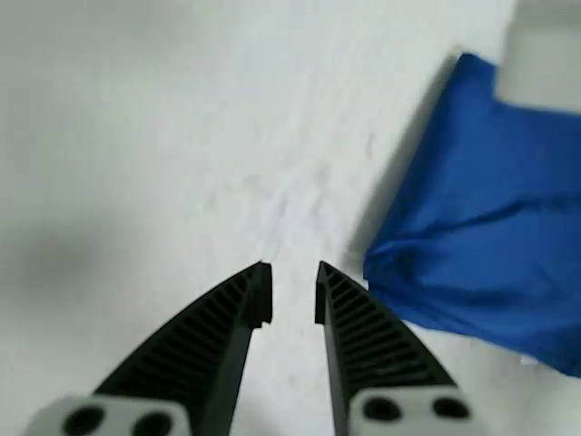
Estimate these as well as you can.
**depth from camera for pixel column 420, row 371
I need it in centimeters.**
8.6 centimeters

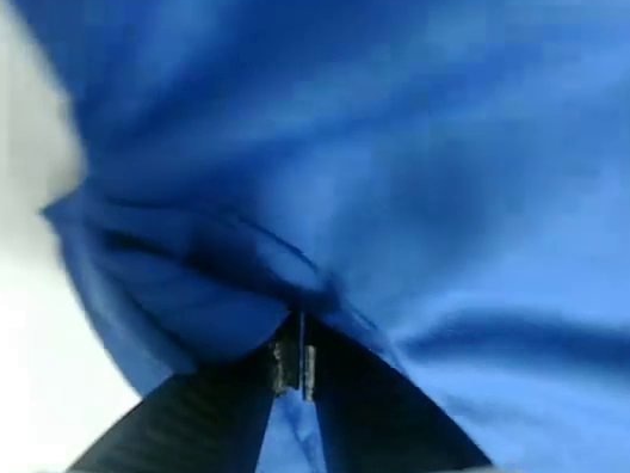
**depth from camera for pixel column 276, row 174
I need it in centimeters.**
10.8 centimeters

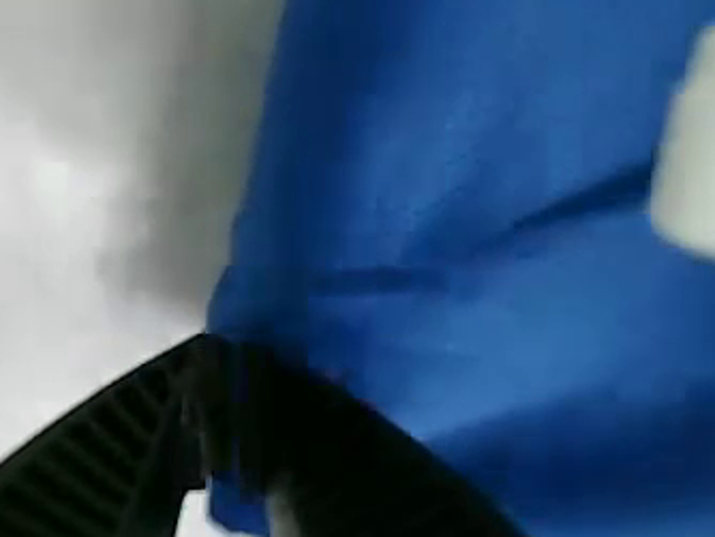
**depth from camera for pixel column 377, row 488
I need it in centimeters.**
10.2 centimeters

